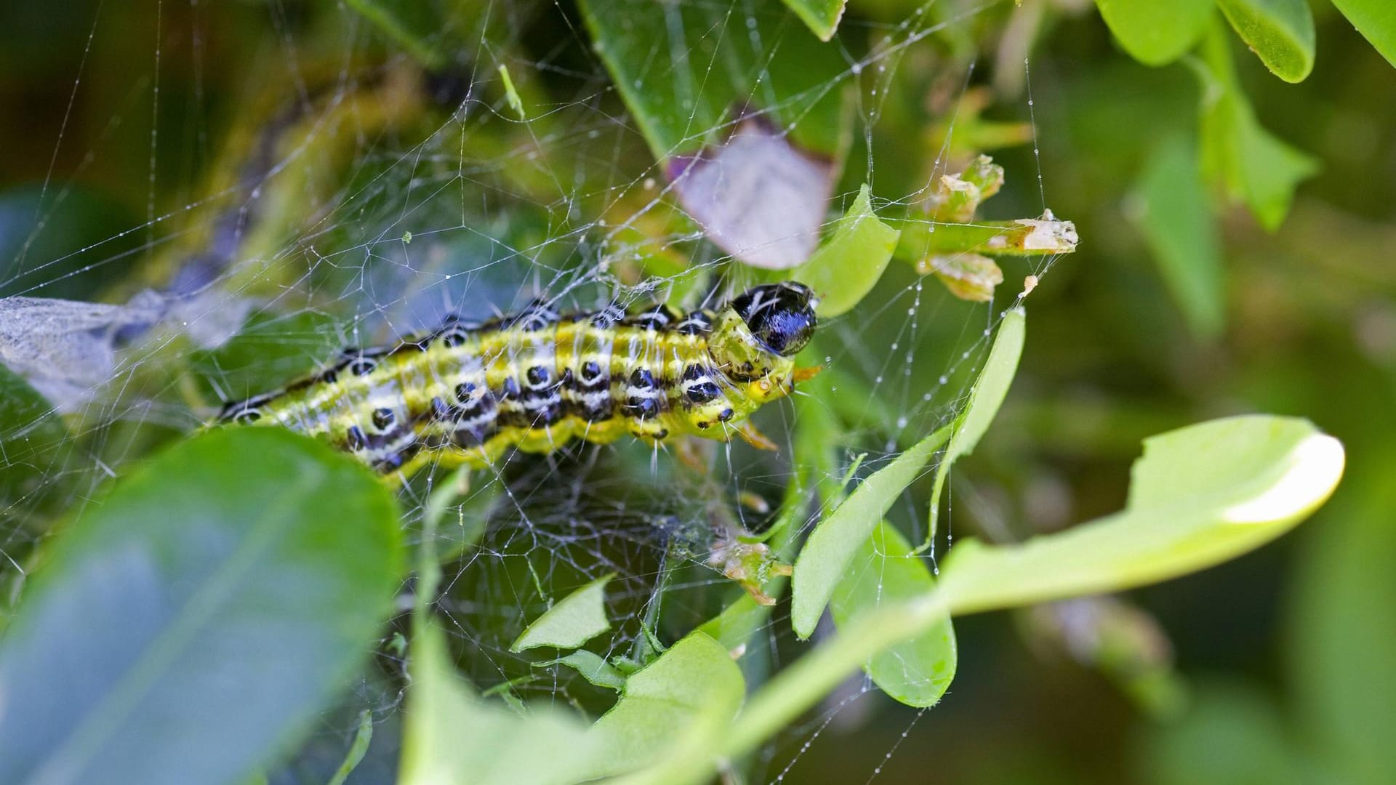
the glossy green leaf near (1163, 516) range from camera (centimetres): 5.0
